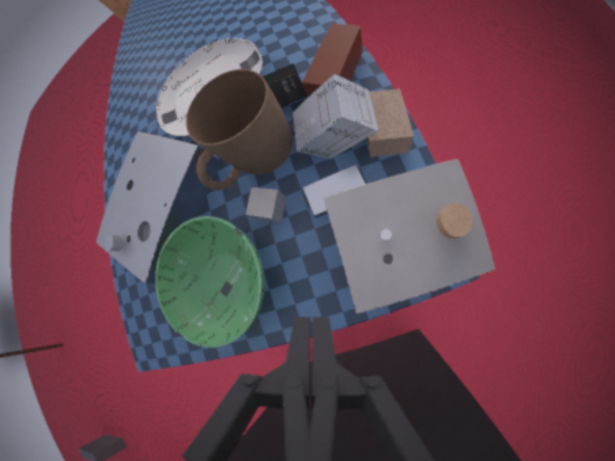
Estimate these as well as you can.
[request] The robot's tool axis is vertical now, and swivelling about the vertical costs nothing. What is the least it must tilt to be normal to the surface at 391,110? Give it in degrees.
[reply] 0°
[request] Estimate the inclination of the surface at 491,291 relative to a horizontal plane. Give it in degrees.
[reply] 0°
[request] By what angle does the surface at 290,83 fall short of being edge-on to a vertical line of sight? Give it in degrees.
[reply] 0°
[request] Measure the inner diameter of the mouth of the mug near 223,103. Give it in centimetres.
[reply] 9 cm
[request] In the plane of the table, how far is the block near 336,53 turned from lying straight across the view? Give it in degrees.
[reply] 70°
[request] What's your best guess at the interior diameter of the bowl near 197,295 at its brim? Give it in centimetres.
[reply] 14 cm
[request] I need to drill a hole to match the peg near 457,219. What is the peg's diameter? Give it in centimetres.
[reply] 3 cm
